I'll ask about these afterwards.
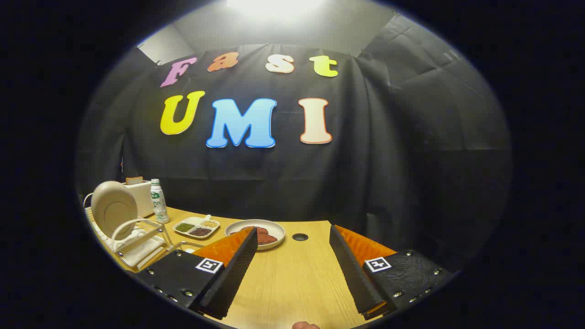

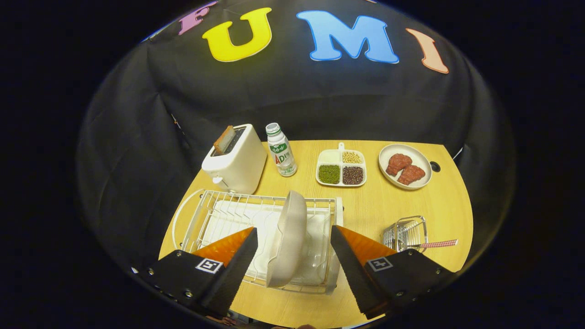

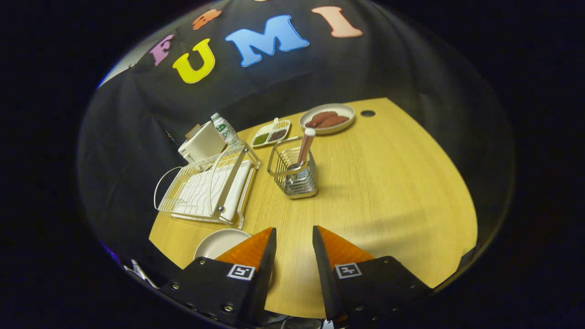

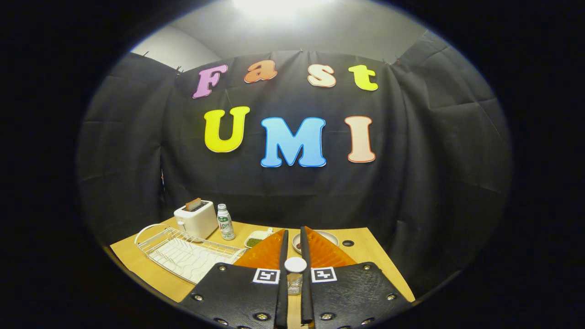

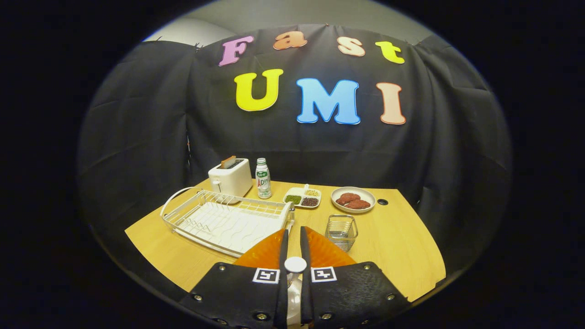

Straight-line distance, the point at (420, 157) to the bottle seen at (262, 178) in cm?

93.7 cm

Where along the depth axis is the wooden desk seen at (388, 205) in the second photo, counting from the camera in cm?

35.3 cm

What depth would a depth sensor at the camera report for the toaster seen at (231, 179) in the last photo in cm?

55.6 cm

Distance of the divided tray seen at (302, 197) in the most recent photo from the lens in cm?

65.3 cm

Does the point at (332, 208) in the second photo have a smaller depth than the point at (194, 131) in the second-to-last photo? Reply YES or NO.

YES

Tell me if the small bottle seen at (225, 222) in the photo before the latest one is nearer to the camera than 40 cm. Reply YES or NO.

NO

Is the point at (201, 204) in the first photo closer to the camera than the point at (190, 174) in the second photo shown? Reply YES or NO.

YES

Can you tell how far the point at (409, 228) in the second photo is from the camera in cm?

25.8 cm

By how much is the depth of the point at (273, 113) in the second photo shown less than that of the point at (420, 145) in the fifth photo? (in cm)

10.2 cm

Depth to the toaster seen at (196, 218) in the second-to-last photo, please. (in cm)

49.3 cm

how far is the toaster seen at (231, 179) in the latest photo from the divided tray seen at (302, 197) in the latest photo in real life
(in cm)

31.7 cm

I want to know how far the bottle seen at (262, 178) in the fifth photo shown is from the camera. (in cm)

61.7 cm

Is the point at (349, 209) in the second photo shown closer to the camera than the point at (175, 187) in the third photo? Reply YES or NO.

YES

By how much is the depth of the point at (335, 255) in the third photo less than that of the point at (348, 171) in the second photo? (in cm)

36.6 cm

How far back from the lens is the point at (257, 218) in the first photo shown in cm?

68.3 cm

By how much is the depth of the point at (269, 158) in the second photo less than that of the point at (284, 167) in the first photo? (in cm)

13.3 cm

